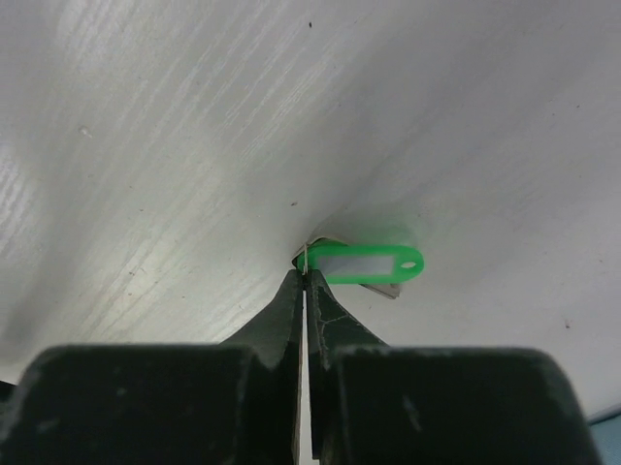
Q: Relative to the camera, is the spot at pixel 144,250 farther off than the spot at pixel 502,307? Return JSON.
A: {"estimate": false}
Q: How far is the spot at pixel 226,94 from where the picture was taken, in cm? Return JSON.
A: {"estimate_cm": 11.1}
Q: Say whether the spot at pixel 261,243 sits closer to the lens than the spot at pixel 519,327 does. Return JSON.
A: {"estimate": true}
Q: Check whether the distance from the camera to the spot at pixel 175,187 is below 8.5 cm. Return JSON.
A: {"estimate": false}
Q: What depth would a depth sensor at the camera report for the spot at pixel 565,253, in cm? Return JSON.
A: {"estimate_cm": 16.1}
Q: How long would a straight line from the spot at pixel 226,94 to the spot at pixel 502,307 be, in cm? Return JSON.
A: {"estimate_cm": 15.5}
